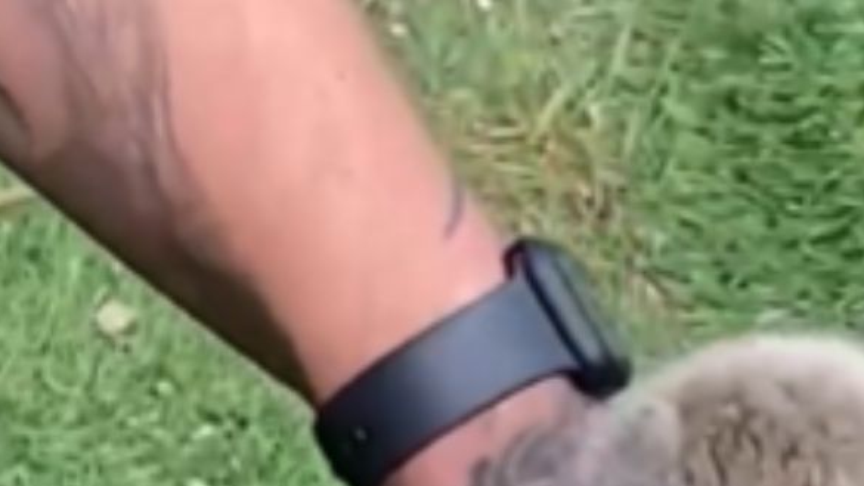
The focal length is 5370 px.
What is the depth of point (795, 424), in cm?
108.0
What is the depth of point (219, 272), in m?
1.226
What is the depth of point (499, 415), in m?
1.185
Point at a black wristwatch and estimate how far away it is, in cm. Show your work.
Pixel: (473, 367)
Edge pixels: (324, 452), (594, 300)
Size in the image = sqrt((594 - 324)^2 + (452 - 300)^2) = 310 px
Actual size: about 6.9 cm
Depth = focal length * actual size / size in the image = 5370 * 6.9 / 310 = 119.5 cm
